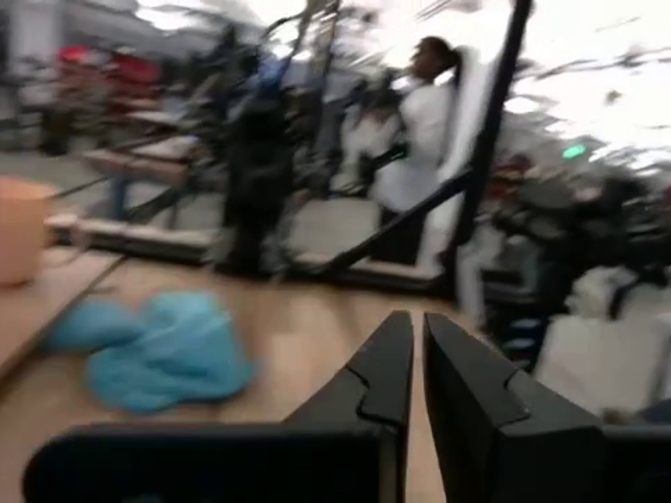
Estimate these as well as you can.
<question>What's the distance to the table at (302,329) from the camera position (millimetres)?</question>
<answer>613 millimetres</answer>
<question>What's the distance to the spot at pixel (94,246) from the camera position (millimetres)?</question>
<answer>745 millimetres</answer>
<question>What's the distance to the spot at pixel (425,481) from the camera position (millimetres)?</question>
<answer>370 millimetres</answer>
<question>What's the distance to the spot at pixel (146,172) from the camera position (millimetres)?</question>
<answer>1695 millimetres</answer>
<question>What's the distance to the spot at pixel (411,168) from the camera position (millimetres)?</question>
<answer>2199 millimetres</answer>
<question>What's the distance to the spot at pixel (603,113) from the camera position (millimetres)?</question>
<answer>4239 millimetres</answer>
